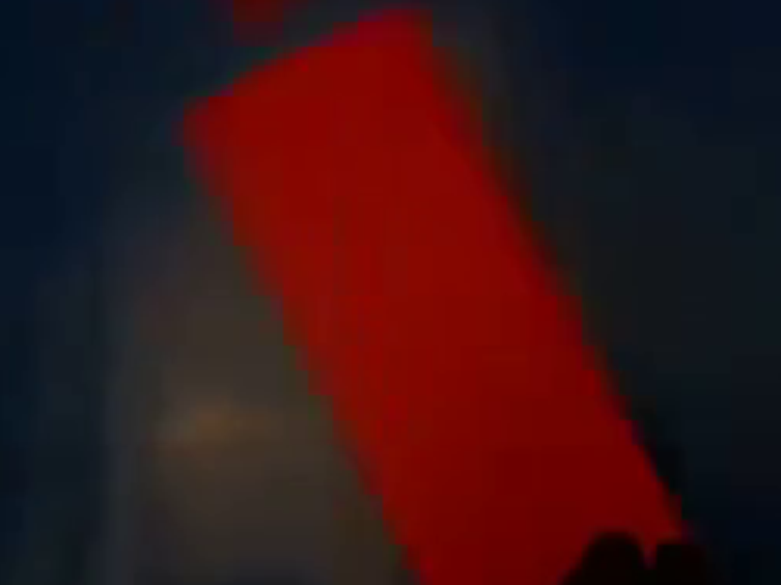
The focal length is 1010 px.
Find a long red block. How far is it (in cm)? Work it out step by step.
Pixel: (409, 343)
Endpoints: (331, 397), (555, 280)
Size in pixels = √((555 − 331)² + (397 − 280)²) = 253 px
True size ≈ 2.9 cm
Depth = focal length × true size / size in pixels = 1010 × 2.9 / 253 = 11.6 cm
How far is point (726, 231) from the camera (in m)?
0.12
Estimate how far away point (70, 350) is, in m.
0.12
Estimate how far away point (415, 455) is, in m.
0.12
